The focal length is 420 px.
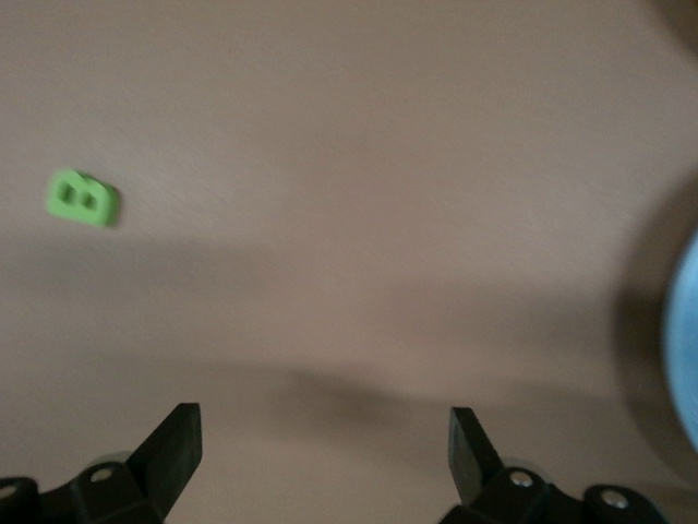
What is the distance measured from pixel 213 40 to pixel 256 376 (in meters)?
0.173

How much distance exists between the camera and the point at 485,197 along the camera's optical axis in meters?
0.212

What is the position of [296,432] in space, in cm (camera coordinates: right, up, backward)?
(-3.0, -8.7, -22.1)

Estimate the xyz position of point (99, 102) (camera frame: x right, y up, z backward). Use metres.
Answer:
(-0.130, 0.085, -0.216)

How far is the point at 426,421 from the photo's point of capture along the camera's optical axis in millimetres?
219

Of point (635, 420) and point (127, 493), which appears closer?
point (127, 493)

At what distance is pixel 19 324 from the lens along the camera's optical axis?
22.3cm

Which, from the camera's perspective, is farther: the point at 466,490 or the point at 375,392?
the point at 375,392

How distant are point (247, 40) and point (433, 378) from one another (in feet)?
0.643

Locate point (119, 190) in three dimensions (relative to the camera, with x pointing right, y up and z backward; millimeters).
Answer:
(-121, 40, -218)

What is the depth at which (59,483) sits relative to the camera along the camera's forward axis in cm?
22.7

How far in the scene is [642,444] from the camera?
0.707 feet

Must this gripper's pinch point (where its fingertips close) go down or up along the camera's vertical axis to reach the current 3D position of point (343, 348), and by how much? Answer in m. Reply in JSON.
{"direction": "up", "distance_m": 0.020}

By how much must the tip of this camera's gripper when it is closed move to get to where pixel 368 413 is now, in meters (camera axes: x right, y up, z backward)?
(0.018, -0.014, -0.055)

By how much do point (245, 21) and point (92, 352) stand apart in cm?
18.9

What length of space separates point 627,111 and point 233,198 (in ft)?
0.662

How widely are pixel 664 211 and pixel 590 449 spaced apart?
12.7 centimetres

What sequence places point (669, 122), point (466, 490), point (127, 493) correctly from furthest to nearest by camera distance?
point (669, 122) > point (466, 490) > point (127, 493)

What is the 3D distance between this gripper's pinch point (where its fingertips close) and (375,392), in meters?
0.059

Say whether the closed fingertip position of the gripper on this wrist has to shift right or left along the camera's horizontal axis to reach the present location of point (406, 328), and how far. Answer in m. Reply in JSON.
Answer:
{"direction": "right", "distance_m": 0.038}

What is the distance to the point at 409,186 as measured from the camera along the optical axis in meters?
0.213

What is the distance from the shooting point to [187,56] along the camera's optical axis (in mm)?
213

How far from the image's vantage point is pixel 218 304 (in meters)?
0.219

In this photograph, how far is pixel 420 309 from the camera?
0.709 ft

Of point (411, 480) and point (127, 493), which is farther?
point (411, 480)

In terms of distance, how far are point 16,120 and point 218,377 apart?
16.9cm

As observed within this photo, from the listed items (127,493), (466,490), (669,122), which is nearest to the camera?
(127,493)
